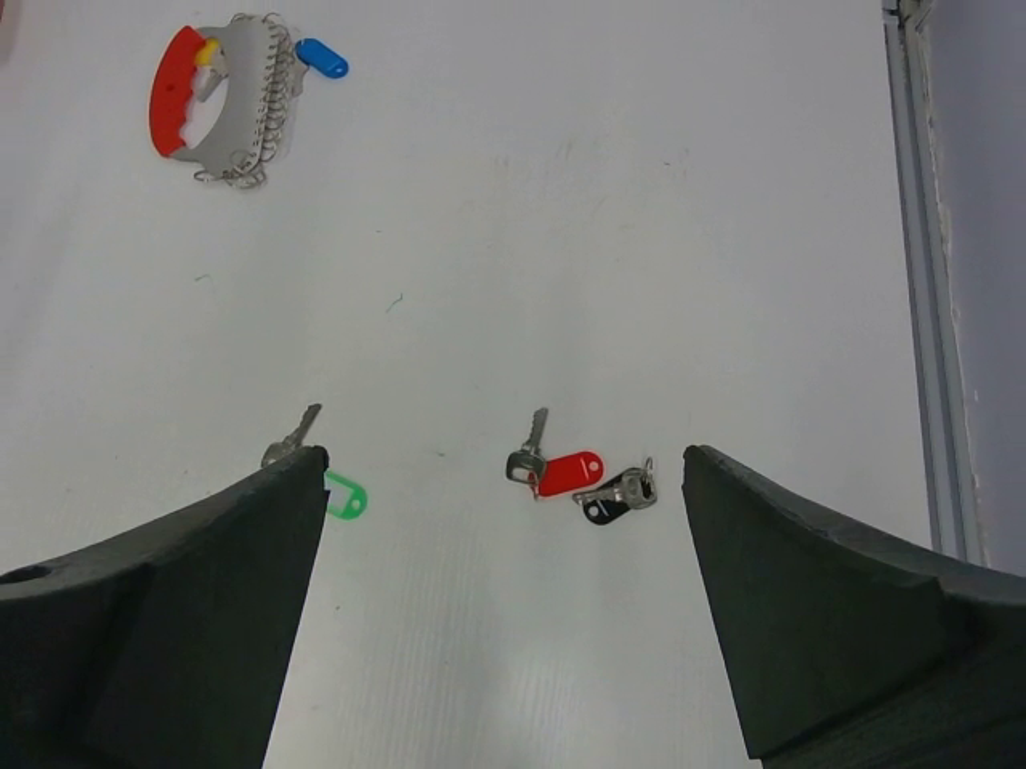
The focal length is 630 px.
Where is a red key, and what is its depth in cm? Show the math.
Position in the image: (579, 471)
Edges: (540, 481), (603, 464)
Size in the image = sqrt((603 - 540)^2 + (481 - 464)^2) = 65 px
True size ≈ 4.2 cm
Distance = focal length * true size / size in the image = 630 * 4.2 / 65 = 40.7 cm
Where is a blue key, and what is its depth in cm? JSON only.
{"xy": [315, 55], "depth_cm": 49.0}
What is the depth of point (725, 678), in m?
0.36
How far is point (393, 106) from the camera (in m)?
0.48
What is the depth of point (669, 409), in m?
0.41
